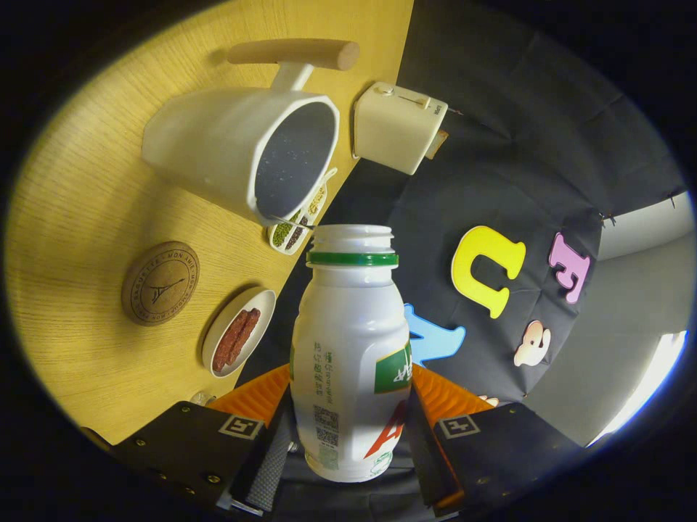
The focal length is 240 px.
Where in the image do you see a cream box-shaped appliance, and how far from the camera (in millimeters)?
[397,127], 367 millimeters

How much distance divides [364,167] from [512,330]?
2.971ft

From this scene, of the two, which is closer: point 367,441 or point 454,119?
point 367,441

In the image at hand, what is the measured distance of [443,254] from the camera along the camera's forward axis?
2.466 ft

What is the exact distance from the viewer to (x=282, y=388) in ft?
0.332

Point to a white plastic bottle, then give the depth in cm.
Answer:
(350, 348), 8.3 cm

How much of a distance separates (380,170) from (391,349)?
788 mm

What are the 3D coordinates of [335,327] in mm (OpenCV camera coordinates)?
(-5, 29, 86)

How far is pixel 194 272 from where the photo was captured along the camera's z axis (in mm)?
218

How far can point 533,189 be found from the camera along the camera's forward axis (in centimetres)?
77.0

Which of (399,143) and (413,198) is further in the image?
(413,198)

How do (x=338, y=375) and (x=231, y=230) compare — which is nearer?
(x=338, y=375)

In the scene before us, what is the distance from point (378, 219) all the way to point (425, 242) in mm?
176

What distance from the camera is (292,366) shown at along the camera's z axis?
0.096m

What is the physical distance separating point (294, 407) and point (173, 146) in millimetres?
182

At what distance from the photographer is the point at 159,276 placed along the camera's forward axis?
165 mm

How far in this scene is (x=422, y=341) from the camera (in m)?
0.733

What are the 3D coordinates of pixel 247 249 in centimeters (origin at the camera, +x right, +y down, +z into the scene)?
(-15.0, -2.1, 33.1)

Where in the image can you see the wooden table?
[79, 210]

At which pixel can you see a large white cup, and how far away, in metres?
(242, 148), 0.084 metres

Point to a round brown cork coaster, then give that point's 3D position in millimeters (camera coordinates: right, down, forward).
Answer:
(160, 283), at (-174, 21, 169)

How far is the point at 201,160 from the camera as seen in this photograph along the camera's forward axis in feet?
0.307
